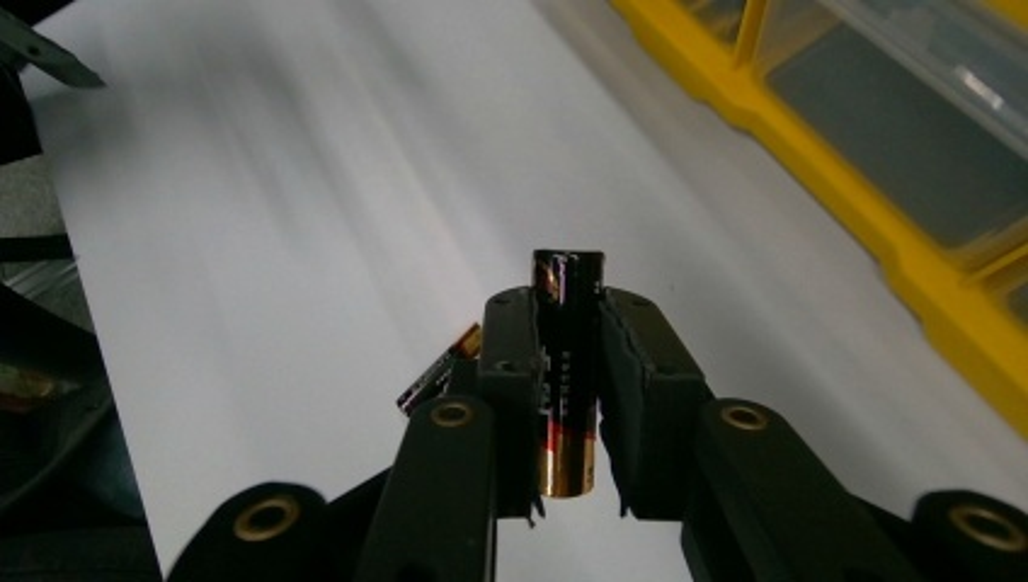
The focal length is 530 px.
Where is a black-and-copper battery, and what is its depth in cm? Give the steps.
Location: (566, 270)
Endpoints: (568, 250), (568, 495)
Size in the image = 495 - 250 = 245 px
True size ≈ 4.3 cm
Depth = focal length * true size / size in the image = 530 * 4.3 / 245 = 9.3 cm
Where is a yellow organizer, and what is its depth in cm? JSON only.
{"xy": [871, 86], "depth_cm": 17.5}
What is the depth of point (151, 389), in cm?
26.7
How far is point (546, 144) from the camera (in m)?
0.27
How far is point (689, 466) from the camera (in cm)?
7.2
